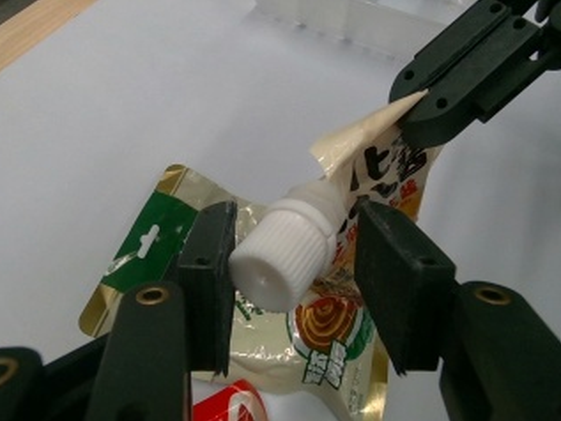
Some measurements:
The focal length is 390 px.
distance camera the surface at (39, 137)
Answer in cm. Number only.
30.4
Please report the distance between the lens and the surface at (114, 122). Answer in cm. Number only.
31.7
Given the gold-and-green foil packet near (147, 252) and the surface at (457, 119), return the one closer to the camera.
surface at (457, 119)
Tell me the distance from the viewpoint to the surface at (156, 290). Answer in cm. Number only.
7.2
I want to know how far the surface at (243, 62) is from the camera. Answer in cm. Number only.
36.6
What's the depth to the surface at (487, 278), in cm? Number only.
26.7
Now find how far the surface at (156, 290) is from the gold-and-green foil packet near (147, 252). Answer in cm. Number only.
17.1
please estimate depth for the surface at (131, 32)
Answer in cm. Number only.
37.9
